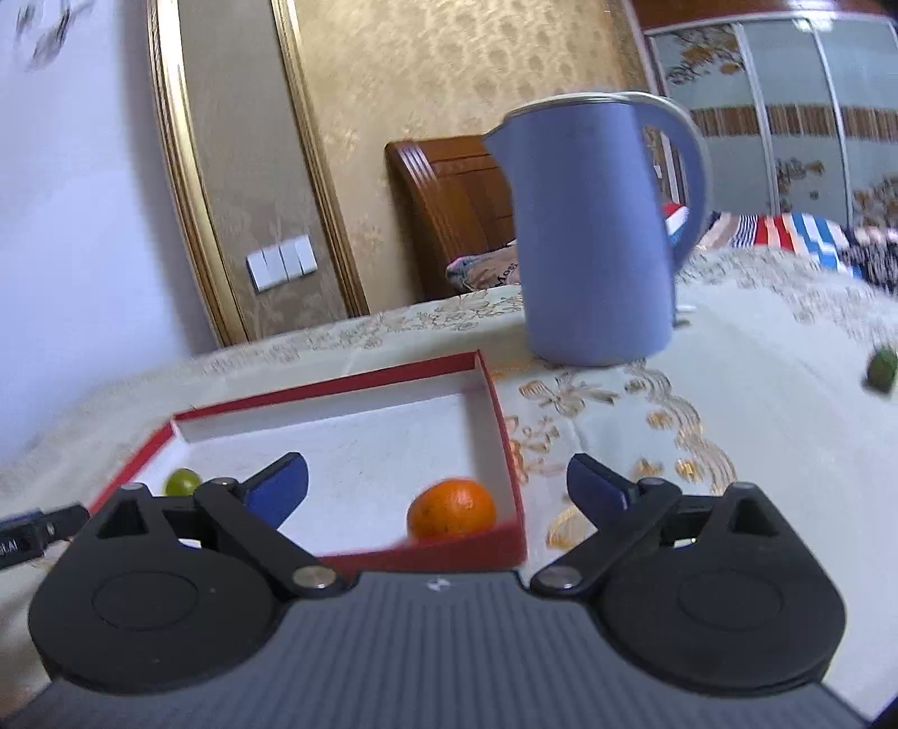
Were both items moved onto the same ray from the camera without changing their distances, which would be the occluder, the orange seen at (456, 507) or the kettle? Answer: the orange
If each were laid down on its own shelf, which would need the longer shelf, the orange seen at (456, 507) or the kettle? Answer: the kettle
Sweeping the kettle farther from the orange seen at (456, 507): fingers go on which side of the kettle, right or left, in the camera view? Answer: left
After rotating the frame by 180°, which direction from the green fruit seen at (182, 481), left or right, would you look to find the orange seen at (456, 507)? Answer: left
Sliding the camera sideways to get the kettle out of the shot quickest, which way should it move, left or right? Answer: left
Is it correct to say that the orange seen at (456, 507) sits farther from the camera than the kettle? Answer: no
